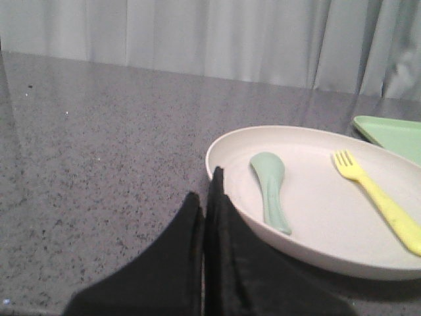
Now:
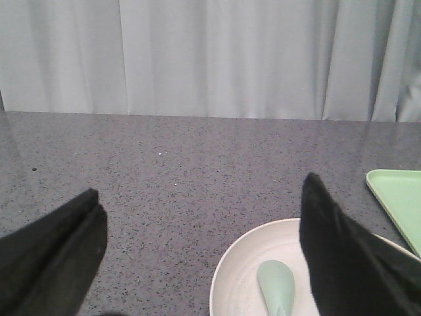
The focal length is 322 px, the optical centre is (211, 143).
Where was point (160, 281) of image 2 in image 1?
[155, 161]
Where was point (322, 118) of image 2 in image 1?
[313, 87]
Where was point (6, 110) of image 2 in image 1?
[3, 49]
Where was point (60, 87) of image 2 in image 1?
[60, 32]
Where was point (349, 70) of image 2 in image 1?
[342, 40]
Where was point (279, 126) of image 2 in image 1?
[272, 88]
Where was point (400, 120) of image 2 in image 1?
[386, 96]
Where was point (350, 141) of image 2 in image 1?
[339, 103]
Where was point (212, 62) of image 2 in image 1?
[213, 20]
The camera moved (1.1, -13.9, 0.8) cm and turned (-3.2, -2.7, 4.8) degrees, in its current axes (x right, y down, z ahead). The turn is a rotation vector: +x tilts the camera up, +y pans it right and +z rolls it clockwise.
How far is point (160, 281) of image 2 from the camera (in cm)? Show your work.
Match in image 1: (155, 161)
Lens distortion: small
Without the rotation = (155, 161) rotated by (3.2, 2.7, -4.8) degrees = (172, 147)
Shift in y = 147 - 281 = -134 px
Pixels from centre = 147 - 143 = 4 px
Depth = (focal length × move down - pixels from centre × move ahead) / shift = (322 × (-13.9) - 4 × 0.8) / (-134) = (-4475.8 - 3.2) / (-134) = -4479 / (-134) = 33.4 cm
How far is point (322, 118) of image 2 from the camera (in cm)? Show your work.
Match in image 1: (313, 87)
Lens distortion: small
Without the rotation = (313, 87) rotated by (3.2, 2.7, -4.8) degrees = (325, 58)
Shift in y = 58 - 118 = -60 px
Pixels from centre = 58 - 143 = -85 px
Depth = (focal length × move down - pixels from centre × move ahead) / shift = (322 × (-13.9) - (-85) × 0.8) / (-60) = (-4475.8 - (-68)) / (-60) = -4407.8 / (-60) = 73.5 cm
